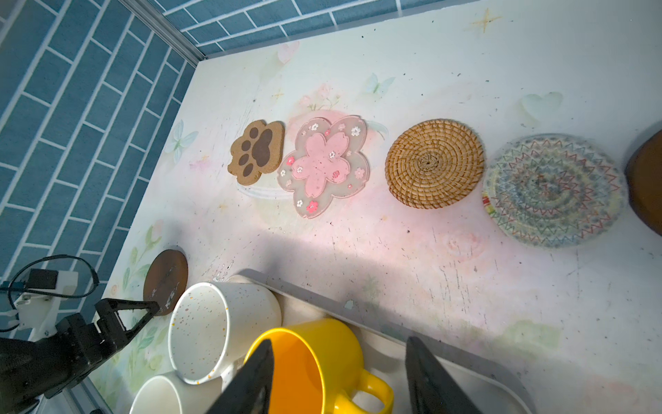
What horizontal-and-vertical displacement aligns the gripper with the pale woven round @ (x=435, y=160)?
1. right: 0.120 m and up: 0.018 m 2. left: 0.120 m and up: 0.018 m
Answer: 1
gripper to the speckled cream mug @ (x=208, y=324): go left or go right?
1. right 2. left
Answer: 2
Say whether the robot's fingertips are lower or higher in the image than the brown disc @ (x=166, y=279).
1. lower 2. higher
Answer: 1
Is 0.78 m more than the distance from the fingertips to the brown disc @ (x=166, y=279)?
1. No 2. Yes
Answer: 2
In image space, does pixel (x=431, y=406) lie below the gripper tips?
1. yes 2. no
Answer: 1
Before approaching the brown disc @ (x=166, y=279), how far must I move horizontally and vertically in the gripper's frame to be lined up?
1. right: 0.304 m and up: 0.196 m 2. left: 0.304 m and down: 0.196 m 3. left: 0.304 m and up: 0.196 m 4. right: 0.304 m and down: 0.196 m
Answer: 2
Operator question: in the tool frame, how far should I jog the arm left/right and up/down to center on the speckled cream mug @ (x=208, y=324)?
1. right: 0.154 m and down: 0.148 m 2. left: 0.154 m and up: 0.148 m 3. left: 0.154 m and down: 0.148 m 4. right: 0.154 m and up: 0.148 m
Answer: 3
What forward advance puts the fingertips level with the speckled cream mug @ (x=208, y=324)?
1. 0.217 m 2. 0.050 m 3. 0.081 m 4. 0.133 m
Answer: 4
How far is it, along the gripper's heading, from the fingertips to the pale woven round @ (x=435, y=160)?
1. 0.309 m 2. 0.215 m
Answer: 2
